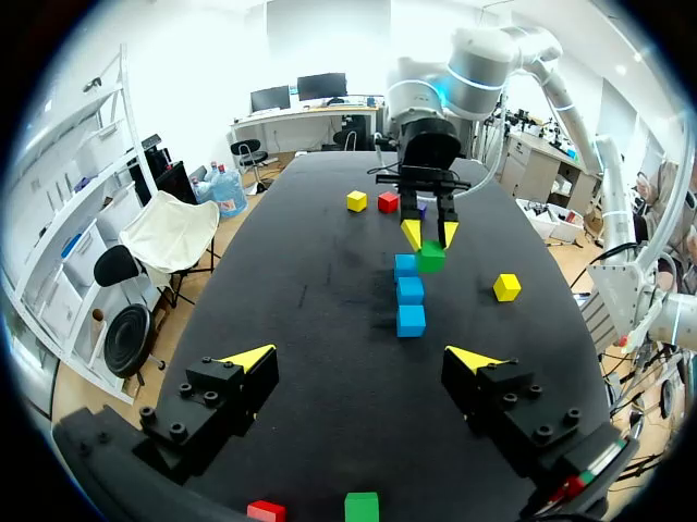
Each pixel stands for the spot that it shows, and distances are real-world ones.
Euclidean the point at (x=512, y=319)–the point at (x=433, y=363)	14.9 cm
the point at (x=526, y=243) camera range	40.2 cm
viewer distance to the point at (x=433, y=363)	25.1 cm
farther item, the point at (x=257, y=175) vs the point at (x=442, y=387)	the point at (x=257, y=175)
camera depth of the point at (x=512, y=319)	28.3 cm
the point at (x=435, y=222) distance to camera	44.6 cm
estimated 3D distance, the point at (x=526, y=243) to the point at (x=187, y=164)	267.9 cm
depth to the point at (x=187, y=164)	169.6 cm
